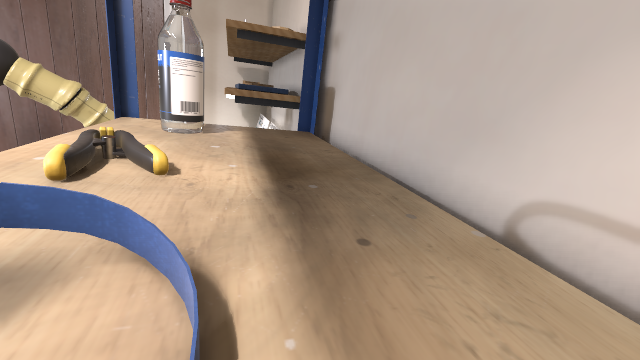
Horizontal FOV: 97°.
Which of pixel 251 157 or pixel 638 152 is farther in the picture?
pixel 251 157

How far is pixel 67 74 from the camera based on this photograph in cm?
142.7

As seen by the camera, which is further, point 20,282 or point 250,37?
point 250,37

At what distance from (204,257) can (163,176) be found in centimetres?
16.3

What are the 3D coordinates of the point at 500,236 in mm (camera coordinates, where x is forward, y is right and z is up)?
(248, 156, -49)

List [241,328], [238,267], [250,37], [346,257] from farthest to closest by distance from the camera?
[250,37], [346,257], [238,267], [241,328]

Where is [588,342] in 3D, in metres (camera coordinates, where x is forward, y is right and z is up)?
(0.134, 0.125, -0.076)

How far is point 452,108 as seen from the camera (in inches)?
12.05

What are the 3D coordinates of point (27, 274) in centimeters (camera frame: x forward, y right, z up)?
(13.4, -13.7, -4.4)

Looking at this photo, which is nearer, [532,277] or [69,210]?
[69,210]

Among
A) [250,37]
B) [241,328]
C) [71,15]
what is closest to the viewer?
[241,328]

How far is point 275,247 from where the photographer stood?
18.3 cm

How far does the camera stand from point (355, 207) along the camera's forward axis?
269mm

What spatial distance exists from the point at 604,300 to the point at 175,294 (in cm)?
25.0

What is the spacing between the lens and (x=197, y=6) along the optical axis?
1581mm

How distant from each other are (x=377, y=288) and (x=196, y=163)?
0.278 m

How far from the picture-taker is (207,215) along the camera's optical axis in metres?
0.216

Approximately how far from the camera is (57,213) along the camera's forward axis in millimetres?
129

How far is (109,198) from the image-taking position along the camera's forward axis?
225 millimetres

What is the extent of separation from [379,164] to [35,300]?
1.312ft

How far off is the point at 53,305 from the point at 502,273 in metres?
0.237

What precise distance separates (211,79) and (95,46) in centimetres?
55.1

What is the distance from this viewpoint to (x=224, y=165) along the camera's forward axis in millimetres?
356
